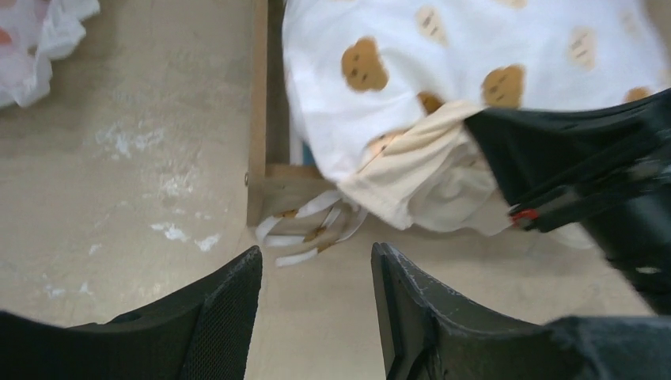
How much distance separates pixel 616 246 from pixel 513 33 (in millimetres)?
187

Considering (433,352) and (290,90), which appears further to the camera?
(290,90)

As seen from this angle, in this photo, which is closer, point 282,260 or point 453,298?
point 453,298

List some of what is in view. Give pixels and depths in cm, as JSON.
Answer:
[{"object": "pet bed", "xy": [258, 119], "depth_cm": 25.8}]

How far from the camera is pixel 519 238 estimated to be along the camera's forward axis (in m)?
0.470

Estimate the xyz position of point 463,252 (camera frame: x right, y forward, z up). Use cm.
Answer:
(15.9, 44.2, -7.7)

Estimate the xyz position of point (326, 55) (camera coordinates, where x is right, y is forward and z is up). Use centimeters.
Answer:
(-1.1, 25.1, 10.2)

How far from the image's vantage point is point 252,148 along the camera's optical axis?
0.252 m

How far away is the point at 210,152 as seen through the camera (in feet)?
1.285

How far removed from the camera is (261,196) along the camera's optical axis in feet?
0.898

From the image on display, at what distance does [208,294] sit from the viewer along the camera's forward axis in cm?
8.7

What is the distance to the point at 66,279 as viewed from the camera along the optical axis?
323 millimetres

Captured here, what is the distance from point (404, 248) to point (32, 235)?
0.391 m

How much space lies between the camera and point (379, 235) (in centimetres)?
41.9

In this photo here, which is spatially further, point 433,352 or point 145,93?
point 145,93

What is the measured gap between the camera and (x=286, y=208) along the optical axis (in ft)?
1.085

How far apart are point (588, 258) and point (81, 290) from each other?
63.5 cm

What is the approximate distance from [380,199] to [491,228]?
0.570ft
